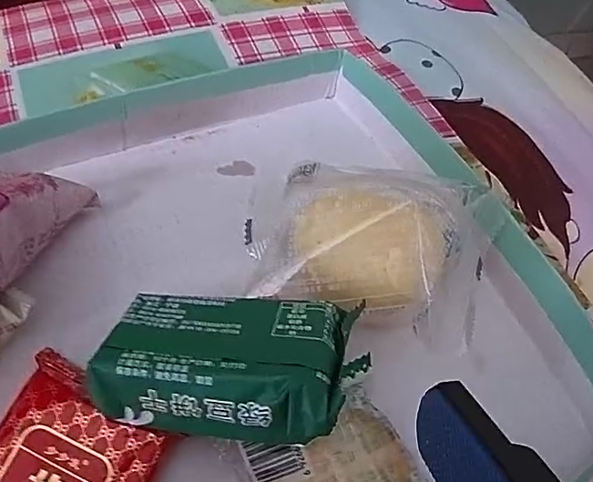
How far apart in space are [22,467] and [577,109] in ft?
1.215

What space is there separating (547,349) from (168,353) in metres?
0.156

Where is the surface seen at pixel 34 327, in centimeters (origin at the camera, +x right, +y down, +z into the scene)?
(-9.7, 3.4, 19.2)

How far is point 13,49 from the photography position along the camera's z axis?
0.273m

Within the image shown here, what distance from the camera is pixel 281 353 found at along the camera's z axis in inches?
6.15

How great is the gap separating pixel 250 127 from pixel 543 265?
0.507 feet

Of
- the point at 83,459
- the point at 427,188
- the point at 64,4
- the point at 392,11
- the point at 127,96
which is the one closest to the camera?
the point at 83,459

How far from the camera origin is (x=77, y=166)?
0.800 feet

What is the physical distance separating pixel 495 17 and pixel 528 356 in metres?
0.289

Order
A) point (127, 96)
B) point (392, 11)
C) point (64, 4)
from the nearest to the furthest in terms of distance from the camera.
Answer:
point (127, 96) < point (64, 4) < point (392, 11)

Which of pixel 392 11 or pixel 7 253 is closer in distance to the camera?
pixel 7 253

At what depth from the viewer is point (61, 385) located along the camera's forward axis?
6.67 inches

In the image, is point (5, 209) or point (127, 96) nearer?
point (5, 209)

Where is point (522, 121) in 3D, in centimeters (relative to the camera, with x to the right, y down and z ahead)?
(13.9, -6.9, 31.5)

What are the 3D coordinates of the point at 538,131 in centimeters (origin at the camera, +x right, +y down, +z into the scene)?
(14.8, -6.2, 31.1)

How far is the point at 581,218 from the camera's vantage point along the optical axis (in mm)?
273

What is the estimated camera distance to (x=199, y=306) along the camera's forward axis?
17.8 centimetres

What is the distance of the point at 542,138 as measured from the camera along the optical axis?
30.8cm

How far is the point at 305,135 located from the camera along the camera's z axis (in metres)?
0.280

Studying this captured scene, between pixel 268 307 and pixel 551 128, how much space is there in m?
0.236

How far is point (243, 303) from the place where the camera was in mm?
178

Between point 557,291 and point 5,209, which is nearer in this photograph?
point 5,209

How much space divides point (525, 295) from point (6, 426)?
0.205 metres
